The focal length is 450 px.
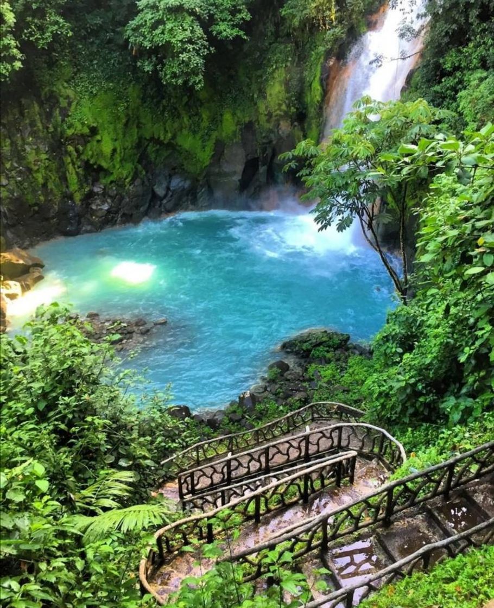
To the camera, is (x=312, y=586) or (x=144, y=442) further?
(x=144, y=442)

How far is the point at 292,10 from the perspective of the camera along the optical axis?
661 inches

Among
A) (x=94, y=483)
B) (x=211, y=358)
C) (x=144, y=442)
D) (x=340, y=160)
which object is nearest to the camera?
(x=94, y=483)

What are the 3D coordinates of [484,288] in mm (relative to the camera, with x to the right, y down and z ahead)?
(2119, -138, 4059)

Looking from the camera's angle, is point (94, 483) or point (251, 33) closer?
point (94, 483)

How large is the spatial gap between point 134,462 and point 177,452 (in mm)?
2429

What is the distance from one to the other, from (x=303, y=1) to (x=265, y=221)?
27.6 ft

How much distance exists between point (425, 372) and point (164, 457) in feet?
14.1

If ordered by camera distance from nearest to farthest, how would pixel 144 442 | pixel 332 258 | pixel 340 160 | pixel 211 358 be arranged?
pixel 144 442
pixel 340 160
pixel 211 358
pixel 332 258

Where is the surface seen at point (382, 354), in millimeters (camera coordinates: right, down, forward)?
(2454, 910, 8242)

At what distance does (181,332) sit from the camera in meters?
13.6

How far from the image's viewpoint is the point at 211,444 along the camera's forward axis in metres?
8.99

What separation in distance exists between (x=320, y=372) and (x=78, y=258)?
11.2 m

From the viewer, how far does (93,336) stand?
42.5 ft

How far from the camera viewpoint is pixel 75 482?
12.9 ft

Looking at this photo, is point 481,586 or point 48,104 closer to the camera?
point 481,586

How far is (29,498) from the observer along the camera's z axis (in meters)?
2.94

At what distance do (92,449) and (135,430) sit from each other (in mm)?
696

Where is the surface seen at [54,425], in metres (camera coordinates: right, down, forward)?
(-1.81, 1.14, 4.27)

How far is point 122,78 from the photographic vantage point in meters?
19.1

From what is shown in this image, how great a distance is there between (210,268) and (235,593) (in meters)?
14.5

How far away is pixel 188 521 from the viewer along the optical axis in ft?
13.9

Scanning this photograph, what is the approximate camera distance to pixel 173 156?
20.7m
